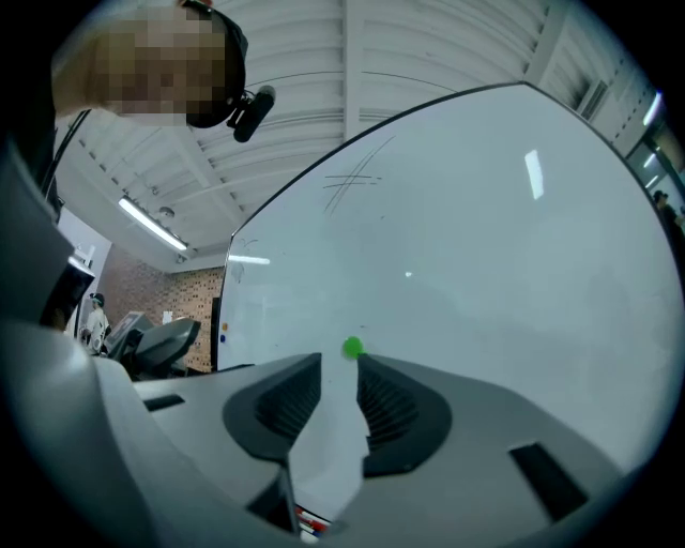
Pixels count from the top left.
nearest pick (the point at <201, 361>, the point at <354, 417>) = point at <354, 417>
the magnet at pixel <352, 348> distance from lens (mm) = 216
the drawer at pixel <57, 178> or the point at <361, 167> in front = Drawer not visible.
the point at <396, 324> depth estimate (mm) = 194
